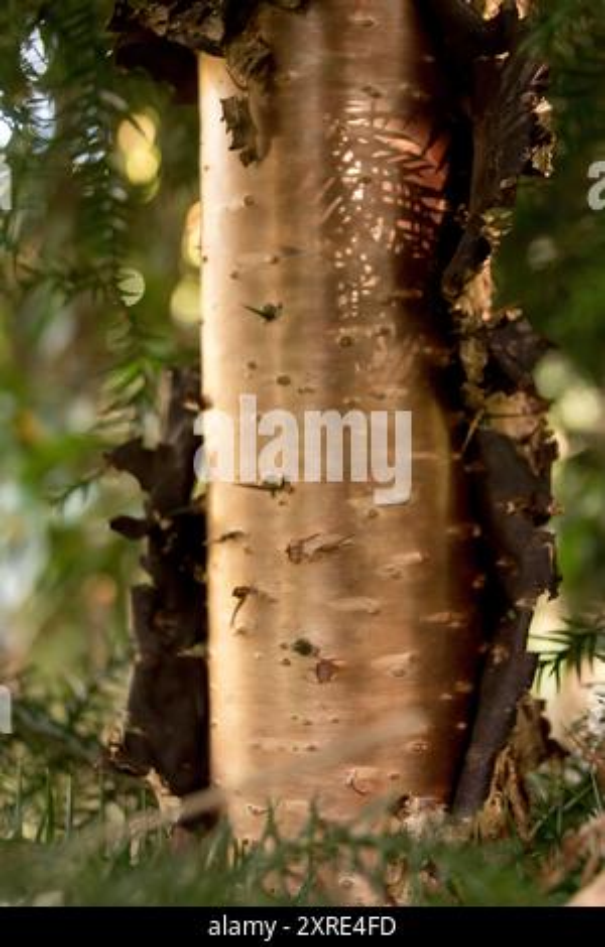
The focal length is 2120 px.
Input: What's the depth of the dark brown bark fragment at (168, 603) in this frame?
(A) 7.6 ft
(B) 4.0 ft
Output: B
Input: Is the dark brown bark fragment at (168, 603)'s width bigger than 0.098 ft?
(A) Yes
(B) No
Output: A
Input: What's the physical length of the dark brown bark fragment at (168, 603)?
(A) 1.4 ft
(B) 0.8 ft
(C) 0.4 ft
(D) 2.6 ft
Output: B
